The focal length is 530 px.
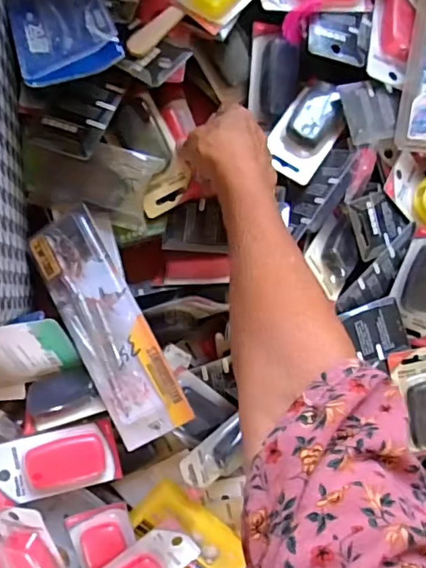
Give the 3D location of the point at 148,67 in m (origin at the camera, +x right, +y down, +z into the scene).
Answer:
(-0.054, -0.178, 0.463)

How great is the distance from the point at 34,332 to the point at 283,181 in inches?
10.56

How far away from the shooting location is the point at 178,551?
473 mm

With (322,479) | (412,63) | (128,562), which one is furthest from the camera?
(412,63)

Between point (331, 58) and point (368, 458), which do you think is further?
point (331, 58)

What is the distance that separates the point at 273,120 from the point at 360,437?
370 millimetres

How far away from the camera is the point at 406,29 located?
52.3 centimetres

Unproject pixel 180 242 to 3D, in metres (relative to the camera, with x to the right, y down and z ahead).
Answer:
(-0.029, -0.037, 0.489)

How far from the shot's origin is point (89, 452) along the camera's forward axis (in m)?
0.466

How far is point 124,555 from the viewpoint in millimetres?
458

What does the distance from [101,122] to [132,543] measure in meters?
0.371

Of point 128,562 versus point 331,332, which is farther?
point 128,562

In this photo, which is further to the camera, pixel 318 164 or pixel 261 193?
pixel 318 164

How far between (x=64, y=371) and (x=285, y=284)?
26.5 centimetres

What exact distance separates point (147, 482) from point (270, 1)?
0.462m

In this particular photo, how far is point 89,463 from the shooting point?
1.533 ft

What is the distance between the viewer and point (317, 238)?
50.5cm

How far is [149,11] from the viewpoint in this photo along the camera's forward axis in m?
0.499

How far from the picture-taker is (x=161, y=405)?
45.3 cm

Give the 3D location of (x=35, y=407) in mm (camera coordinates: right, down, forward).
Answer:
(-165, 115, 486)

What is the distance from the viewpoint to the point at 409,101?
514 millimetres

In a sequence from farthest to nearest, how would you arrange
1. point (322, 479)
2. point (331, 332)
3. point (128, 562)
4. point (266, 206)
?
point (128, 562)
point (266, 206)
point (331, 332)
point (322, 479)

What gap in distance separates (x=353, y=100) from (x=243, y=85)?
0.106 metres
